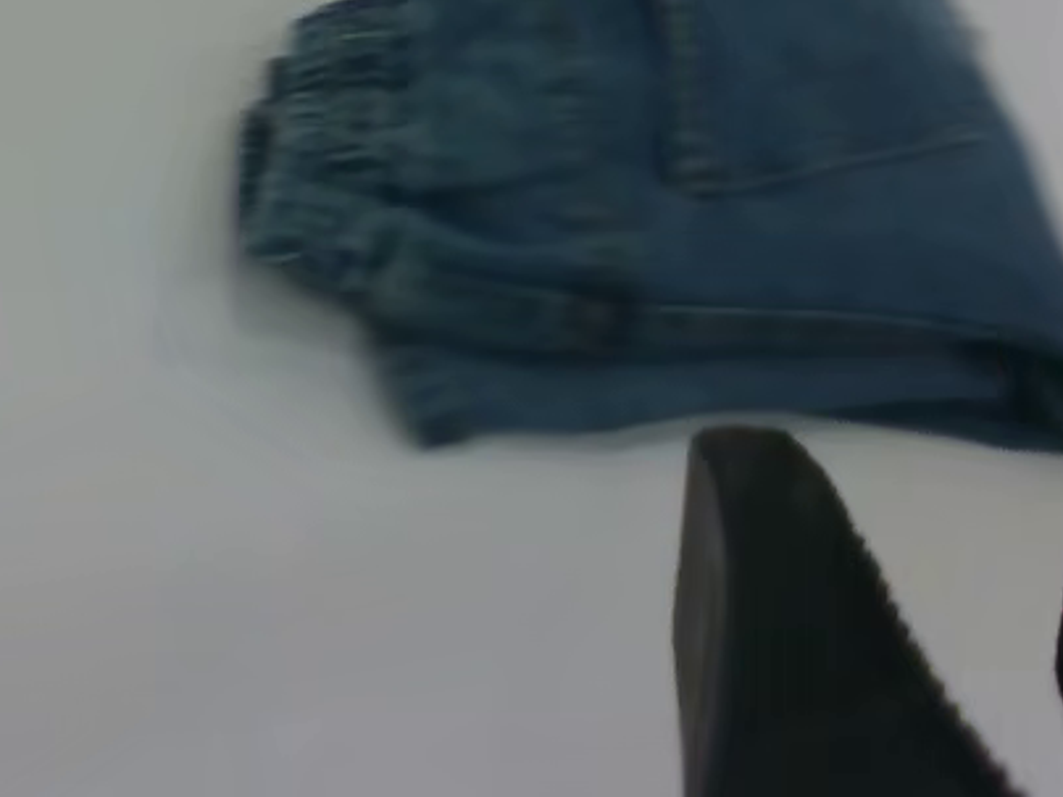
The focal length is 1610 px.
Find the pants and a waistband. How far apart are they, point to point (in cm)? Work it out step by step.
Pants: at (719, 169), depth ~ 55.8 cm
Waistband: at (324, 130), depth ~ 56.1 cm
Offset in the image plane ~ 13.7 cm
Depth offset = 56.1 - 55.8 = 0.3 cm
Distance = sqrt(offset in the image plane**2 + depth offset**2) = sqrt(13.7**2 + 0.3**2) = 13.7 cm
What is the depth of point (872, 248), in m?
0.552
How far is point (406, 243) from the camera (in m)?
0.543
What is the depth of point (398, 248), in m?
0.542
